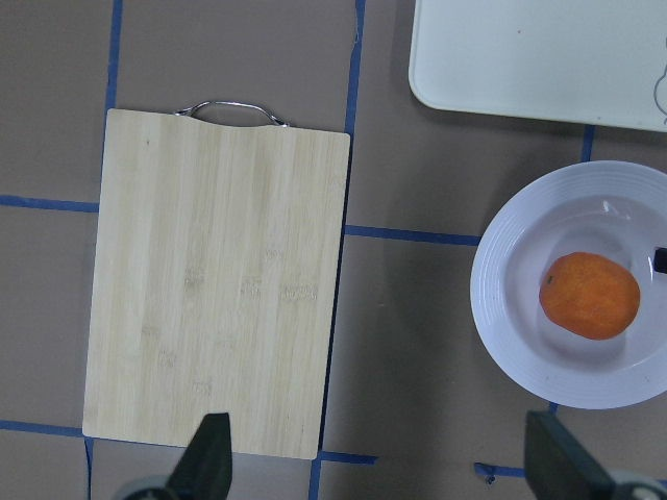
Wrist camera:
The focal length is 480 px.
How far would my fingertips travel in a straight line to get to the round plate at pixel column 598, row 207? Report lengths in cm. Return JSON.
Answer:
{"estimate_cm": 40.1}
